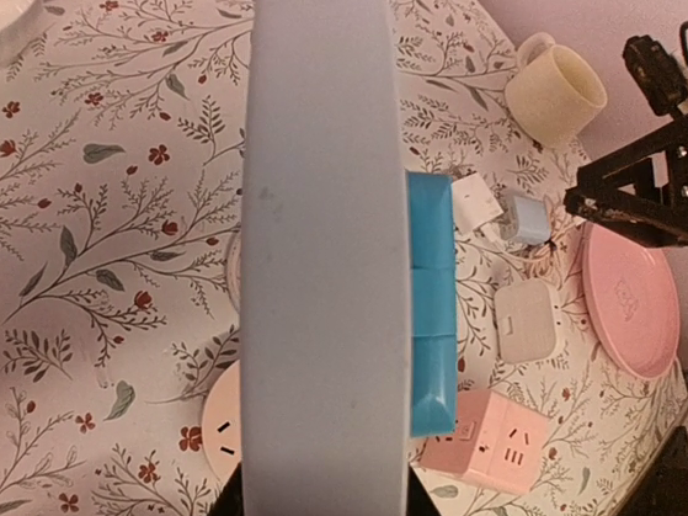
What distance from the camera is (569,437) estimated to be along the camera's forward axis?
328 mm

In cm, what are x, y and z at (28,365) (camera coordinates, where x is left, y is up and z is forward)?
(19.8, -6.7, 20.7)

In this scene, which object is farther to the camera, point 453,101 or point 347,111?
point 453,101

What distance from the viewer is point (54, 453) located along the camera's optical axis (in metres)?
0.195

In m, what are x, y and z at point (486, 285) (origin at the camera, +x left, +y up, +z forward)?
(-0.123, -0.023, 0.346)

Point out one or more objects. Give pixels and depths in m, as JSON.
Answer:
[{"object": "blue plug", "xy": [430, 306], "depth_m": 0.086}]

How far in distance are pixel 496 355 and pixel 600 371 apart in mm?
148

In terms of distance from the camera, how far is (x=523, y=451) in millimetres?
240

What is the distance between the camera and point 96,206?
255 mm

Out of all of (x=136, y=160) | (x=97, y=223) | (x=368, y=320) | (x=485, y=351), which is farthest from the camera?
(x=485, y=351)

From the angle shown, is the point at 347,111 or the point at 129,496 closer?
the point at 347,111

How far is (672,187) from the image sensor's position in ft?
0.579

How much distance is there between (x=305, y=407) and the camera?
5.9cm

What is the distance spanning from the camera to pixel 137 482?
0.209 metres

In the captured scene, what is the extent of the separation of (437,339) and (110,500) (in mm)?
236

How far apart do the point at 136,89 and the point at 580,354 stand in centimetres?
47.0

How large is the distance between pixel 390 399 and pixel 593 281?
0.381 m

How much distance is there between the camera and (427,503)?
0.071 metres
